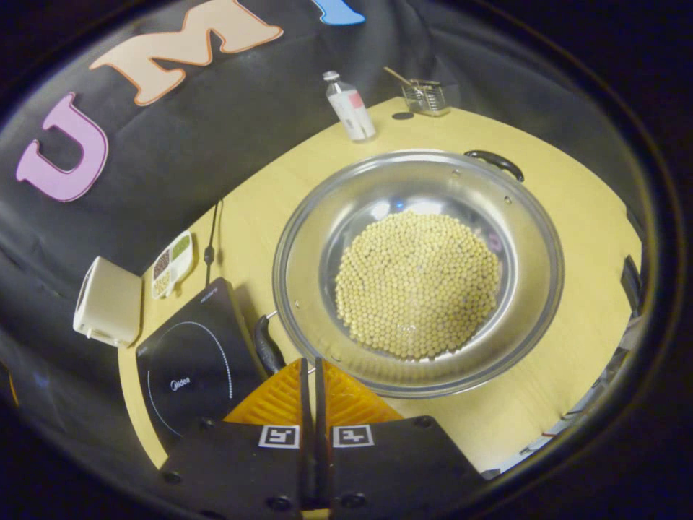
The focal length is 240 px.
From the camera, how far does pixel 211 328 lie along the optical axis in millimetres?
237

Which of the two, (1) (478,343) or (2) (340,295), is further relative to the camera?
(2) (340,295)

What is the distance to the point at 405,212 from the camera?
283 millimetres

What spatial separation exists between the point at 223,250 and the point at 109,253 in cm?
38.3

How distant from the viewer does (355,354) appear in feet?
0.664

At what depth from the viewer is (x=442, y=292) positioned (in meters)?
0.222

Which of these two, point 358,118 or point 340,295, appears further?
point 358,118

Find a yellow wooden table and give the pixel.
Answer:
(568,216)

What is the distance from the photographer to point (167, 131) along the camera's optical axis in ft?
0.989

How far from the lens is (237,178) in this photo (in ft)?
1.630

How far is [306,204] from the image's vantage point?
253mm

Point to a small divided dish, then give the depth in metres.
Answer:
(171, 253), 0.434 metres

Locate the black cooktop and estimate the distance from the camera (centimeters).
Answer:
(193, 360), 21.6 centimeters

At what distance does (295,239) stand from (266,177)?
34.4cm

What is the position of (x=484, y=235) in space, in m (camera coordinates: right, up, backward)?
(0.160, 0.032, -0.234)

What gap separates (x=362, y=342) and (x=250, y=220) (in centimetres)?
33.8

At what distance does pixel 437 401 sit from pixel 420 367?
5.2 cm

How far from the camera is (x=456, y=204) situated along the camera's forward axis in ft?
0.827

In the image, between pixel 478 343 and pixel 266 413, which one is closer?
pixel 266 413

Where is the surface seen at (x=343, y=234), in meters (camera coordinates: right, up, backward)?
(-0.003, 0.035, -0.281)

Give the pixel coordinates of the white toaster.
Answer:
(110, 311)

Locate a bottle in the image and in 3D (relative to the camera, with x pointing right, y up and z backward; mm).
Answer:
(351,107), at (23, 318, -344)
